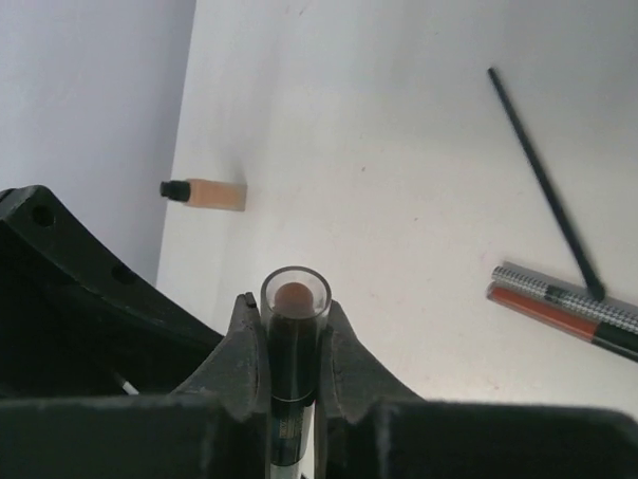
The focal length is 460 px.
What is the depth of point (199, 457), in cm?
3.1
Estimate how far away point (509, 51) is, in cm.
29.5
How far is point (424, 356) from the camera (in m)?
0.342
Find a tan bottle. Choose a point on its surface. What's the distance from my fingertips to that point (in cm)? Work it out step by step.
Where the fingertips would meet: pixel (297, 305), depth: about 14.9 cm
Tan bottle: pixel (198, 192), depth: about 49.9 cm
Ahead = object depth - fingertip depth = 49.9 - 14.9 = 35.0 cm
Right of the fingertips: about -11.3 cm
Down from the fingertips: about -8.4 cm
Distance = sqrt(ahead^2 + right^2 + down^2) = sqrt(35.0^2 + (-11.3)^2 + (-8.4)^2) = 37.7 cm
